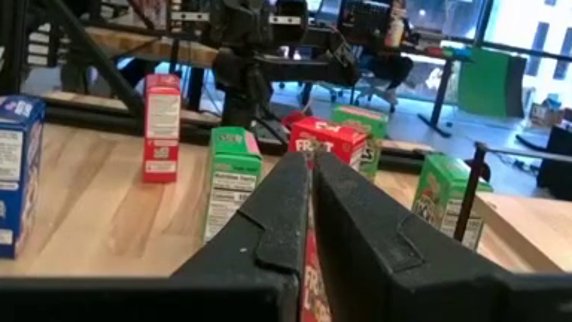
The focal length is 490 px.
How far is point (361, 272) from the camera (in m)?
0.069
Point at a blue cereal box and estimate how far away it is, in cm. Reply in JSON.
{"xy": [9, 122], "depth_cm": 38.3}
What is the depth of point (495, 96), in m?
4.543
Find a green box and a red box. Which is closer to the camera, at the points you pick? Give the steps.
Green box: pixel (446, 172), depth ≈ 45.3 cm
Red box: pixel (161, 134), depth ≈ 58.5 cm
Compare the depths: 45.3 < 58.5
Answer: green box
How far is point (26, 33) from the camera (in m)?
0.740
